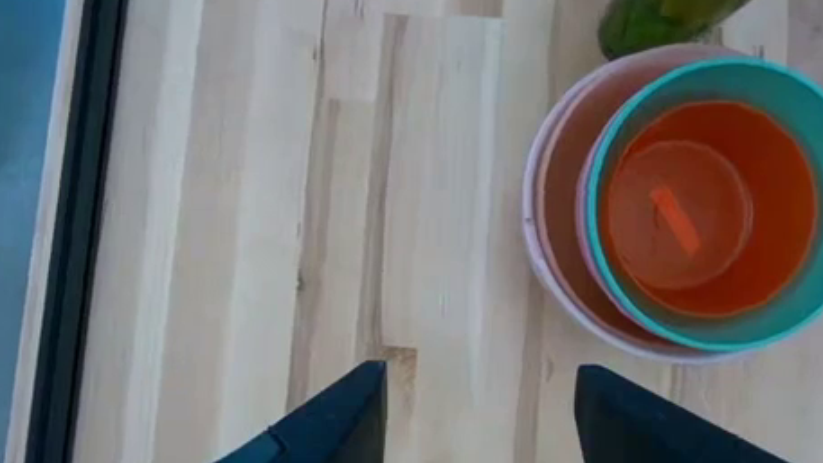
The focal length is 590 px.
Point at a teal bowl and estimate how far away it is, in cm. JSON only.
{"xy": [748, 81], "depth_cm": 31.0}
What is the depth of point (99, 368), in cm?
39.4
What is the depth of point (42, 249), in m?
0.39
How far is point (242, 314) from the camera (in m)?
0.40
